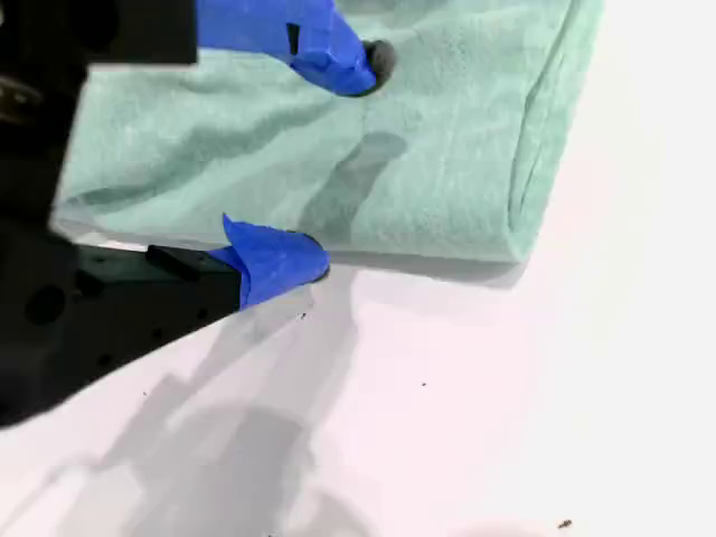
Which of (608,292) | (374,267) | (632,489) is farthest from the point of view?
(374,267)

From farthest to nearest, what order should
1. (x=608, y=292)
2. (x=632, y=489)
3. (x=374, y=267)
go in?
(x=374, y=267)
(x=608, y=292)
(x=632, y=489)

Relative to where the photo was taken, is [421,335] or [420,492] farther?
[421,335]

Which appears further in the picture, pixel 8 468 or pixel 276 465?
pixel 8 468

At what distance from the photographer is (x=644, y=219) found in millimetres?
140

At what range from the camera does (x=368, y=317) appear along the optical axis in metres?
0.151

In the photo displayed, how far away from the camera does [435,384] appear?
134 millimetres

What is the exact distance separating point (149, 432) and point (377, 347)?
3.06 inches

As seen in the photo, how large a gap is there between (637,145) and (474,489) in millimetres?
121

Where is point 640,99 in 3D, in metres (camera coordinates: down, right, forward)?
(-0.058, 0.084, 0.161)

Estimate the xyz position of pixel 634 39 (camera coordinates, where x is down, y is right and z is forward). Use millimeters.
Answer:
(-85, 89, 174)

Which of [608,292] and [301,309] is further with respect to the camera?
[301,309]

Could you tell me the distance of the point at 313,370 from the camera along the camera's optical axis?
147mm

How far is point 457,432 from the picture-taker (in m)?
0.127

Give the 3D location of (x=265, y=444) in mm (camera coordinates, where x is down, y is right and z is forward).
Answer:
(59, -34, 140)

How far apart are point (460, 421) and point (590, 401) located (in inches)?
1.29

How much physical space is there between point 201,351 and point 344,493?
70 mm

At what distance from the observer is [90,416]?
0.163m

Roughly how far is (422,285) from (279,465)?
0.070m

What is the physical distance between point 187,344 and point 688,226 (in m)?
0.159

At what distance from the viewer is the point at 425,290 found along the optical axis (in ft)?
0.490

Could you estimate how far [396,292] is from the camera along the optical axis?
0.498 feet

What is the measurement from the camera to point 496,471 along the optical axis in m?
0.120
